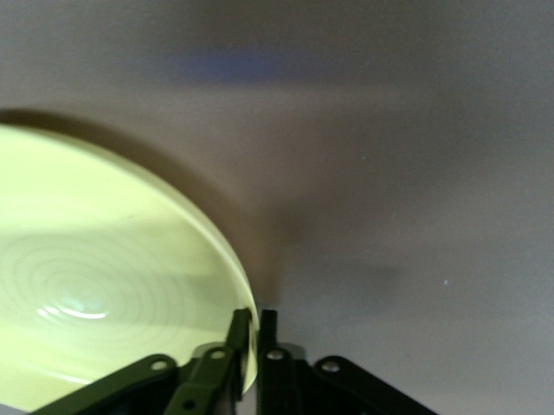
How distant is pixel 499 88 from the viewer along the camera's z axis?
101 mm

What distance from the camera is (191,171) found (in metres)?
0.124

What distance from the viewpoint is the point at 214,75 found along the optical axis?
0.105 metres

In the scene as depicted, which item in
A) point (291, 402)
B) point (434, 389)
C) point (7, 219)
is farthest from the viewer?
point (434, 389)

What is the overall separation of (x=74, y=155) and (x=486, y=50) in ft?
0.457

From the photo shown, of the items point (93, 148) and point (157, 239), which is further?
point (157, 239)

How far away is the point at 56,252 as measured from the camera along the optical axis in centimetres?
14.9

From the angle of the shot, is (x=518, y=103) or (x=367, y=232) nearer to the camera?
(x=518, y=103)

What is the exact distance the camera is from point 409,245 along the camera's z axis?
13.6 centimetres

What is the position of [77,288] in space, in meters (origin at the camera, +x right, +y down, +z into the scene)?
(-0.098, 0.039, 0.161)

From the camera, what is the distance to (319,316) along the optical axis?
16.1cm

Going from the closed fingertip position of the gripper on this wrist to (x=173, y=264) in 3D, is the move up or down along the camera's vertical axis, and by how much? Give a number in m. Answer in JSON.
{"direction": "up", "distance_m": 0.035}

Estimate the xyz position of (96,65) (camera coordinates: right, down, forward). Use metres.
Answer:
(-0.058, -0.046, 0.106)

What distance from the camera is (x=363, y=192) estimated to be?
0.124 m

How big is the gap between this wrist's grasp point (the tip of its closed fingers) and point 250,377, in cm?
2.7

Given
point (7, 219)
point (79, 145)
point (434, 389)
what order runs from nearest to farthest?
point (79, 145)
point (7, 219)
point (434, 389)

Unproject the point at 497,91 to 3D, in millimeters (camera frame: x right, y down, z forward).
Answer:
(67, -36, 102)

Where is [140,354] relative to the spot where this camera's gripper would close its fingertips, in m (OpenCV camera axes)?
(-0.067, 0.022, 0.022)

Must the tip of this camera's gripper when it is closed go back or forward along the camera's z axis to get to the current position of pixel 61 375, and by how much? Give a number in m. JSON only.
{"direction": "forward", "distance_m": 0.030}

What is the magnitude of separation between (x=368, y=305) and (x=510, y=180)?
0.256ft

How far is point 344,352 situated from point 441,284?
0.208 ft

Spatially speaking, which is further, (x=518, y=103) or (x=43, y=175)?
(x=43, y=175)

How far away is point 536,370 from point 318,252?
5.40 inches

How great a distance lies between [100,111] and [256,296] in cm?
10.1

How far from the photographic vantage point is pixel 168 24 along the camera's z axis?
9.8 centimetres

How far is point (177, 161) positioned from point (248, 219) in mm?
35

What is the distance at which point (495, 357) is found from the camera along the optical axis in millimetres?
169
